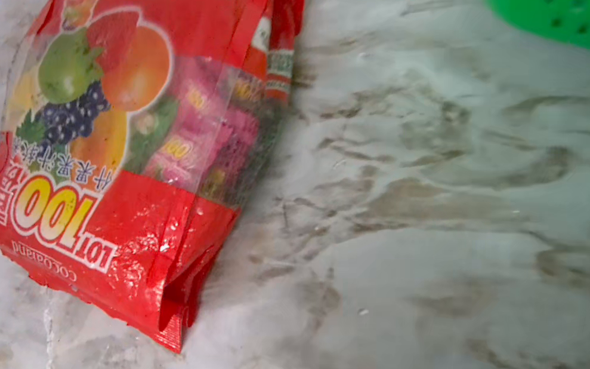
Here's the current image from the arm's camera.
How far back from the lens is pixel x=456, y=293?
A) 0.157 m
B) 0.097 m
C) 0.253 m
A
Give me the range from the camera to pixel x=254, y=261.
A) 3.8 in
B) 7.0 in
B
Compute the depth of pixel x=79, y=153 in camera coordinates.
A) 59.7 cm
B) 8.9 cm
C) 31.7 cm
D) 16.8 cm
D
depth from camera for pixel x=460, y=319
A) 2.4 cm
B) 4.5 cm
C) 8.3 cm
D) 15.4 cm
D
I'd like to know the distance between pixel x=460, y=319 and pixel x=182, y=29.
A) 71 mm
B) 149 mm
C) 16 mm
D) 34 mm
B
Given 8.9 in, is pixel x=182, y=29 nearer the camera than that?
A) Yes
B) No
A
